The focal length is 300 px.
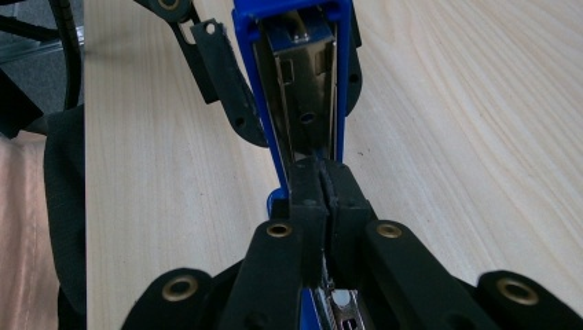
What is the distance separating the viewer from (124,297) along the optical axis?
167 mm

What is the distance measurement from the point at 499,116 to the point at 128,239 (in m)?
0.250

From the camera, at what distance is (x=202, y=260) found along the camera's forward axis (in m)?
0.172

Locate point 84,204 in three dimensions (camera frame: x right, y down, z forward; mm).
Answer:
(-139, 26, 201)

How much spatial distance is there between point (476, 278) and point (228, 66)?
0.163 meters

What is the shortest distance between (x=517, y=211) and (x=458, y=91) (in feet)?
0.284

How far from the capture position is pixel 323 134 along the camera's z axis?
0.308 ft

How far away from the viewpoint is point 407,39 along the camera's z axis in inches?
8.96

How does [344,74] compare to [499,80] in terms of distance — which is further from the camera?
[499,80]

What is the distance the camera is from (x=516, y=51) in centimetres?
21.6

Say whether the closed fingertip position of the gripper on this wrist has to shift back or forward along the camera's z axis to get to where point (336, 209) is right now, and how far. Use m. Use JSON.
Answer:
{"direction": "back", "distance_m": 0.037}

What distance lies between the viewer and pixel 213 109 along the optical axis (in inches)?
8.40

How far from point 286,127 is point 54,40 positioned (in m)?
1.365

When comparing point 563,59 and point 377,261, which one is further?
point 563,59

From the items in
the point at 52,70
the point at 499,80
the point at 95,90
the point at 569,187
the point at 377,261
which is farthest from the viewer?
the point at 52,70

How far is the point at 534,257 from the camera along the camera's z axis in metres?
0.160

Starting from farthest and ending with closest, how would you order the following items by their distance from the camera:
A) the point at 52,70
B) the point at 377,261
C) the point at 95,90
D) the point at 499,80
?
1. the point at 52,70
2. the point at 95,90
3. the point at 499,80
4. the point at 377,261

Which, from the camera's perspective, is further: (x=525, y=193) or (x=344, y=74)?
(x=525, y=193)

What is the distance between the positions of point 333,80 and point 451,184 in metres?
0.135

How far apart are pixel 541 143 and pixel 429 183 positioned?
0.253ft

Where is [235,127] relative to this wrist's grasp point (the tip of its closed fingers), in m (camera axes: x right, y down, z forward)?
(-0.026, -0.021, -0.017)

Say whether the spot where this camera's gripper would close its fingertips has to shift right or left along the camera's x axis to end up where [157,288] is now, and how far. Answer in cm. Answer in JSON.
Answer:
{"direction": "left", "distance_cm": 3.5}

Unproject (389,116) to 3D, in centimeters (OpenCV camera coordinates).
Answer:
(6.7, -3.4, 20.1)

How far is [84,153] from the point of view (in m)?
0.215

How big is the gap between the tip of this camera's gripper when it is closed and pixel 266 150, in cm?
9.1

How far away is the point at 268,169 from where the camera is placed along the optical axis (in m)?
0.192

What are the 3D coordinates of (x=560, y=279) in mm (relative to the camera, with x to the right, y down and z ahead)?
(141, 59, 155)
